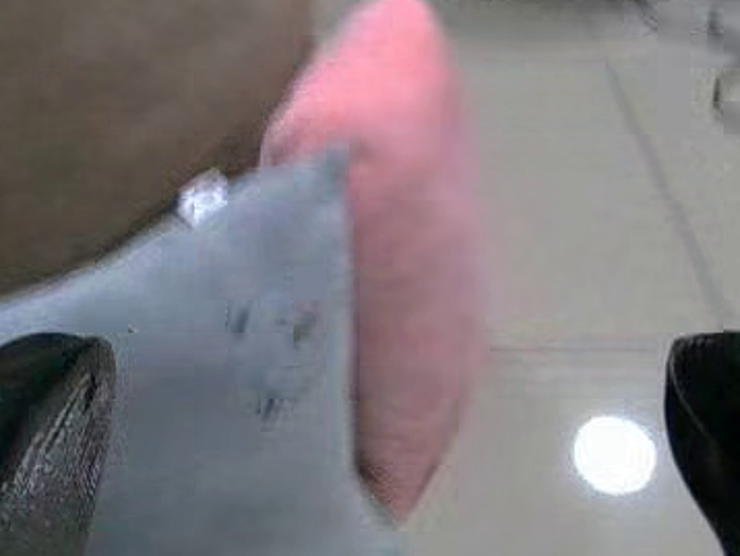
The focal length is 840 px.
spatial distance the grey pillow seen at column 226, row 488 to the spot at pixel column 104, row 209 ... 16.6 centimetres
the spot at pixel column 408, row 255 depth (from camera) ... 58.1 centimetres
camera range to the grey pillow seen at column 226, row 488 ... 43.4 centimetres
the spot at pixel column 354, row 118 depth (from camera) ... 53.4 centimetres
real distance the spot at pixel column 408, row 255 to the spot at pixel column 296, row 399 ... 15.9 centimetres
the spot at pixel column 104, row 209 depth value ... 45.6 centimetres
the spot at pixel column 73, row 468 depth from viewpoint ... 8.8 centimetres
depth to the spot at pixel column 296, row 399 ... 46.4 centimetres
